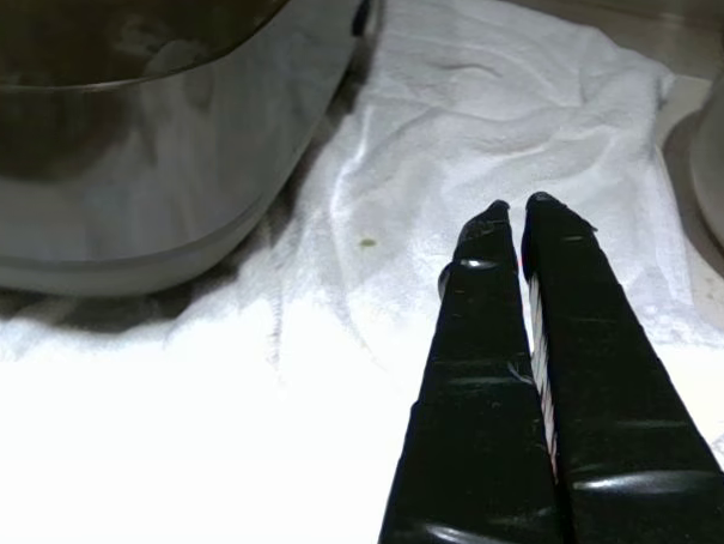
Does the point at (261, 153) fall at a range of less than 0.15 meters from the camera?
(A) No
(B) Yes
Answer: A
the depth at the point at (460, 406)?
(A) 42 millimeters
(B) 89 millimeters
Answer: B
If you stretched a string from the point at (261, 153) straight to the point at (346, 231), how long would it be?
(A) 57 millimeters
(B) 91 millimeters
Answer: B
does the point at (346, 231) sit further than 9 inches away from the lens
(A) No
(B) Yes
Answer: B
